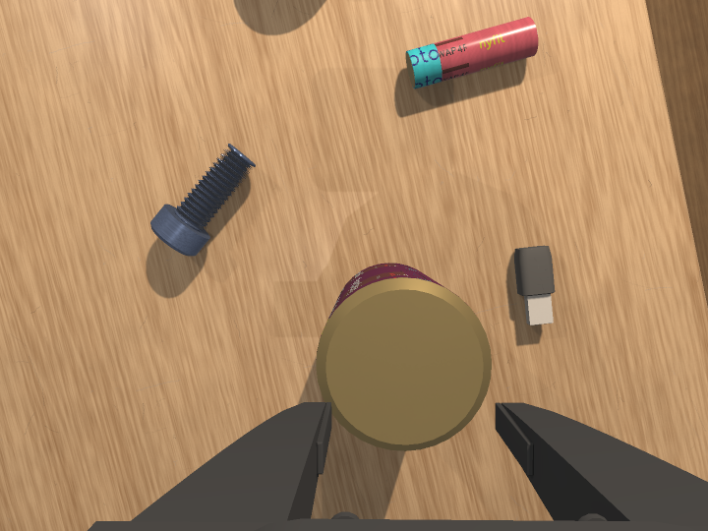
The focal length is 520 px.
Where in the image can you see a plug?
(535, 282)

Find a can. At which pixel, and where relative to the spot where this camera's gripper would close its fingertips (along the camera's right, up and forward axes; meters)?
[402,359], offset (0.000, 0.011, 0.033)

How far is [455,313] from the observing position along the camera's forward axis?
0.192 m

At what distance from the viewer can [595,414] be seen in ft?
1.034

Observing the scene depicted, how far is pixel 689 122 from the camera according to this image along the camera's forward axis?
1.127 m

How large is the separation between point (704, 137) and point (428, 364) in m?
1.225

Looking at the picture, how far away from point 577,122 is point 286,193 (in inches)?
6.91

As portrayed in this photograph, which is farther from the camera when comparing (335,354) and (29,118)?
(29,118)

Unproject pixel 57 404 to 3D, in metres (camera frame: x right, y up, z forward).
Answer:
(-0.182, -0.086, 0.323)

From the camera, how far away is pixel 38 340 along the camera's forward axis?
32.1cm

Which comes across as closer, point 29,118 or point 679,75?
point 29,118

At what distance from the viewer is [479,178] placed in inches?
12.18

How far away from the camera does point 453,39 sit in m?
0.288

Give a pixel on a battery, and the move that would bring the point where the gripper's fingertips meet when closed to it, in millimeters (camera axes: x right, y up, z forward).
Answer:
[472,52], offset (47, 161, 126)

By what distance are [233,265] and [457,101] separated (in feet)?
0.540

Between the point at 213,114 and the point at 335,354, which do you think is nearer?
the point at 335,354

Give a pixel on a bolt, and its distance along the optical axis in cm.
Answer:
(201, 205), 29.2 cm

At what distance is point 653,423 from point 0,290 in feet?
1.322

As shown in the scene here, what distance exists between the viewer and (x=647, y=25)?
30.2 centimetres

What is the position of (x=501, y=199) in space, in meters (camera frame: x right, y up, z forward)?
(0.087, 0.039, 0.310)

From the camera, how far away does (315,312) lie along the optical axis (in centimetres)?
31.6
